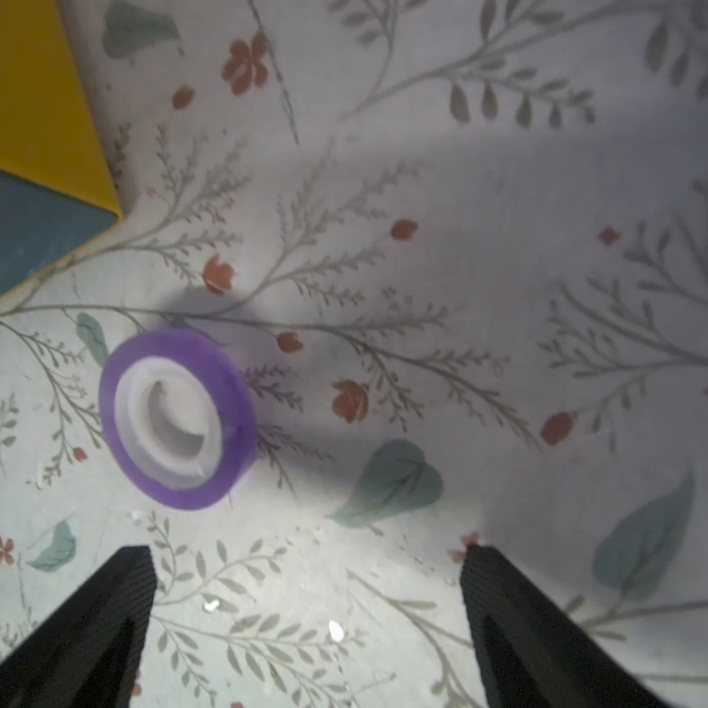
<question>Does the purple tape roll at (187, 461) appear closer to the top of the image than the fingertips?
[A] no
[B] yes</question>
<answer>B</answer>
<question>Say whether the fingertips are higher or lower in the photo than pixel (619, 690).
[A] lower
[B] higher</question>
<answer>B</answer>
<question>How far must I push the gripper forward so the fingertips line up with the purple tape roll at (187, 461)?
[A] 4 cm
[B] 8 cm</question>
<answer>A</answer>
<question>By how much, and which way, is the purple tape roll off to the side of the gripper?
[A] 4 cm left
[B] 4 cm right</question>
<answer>A</answer>
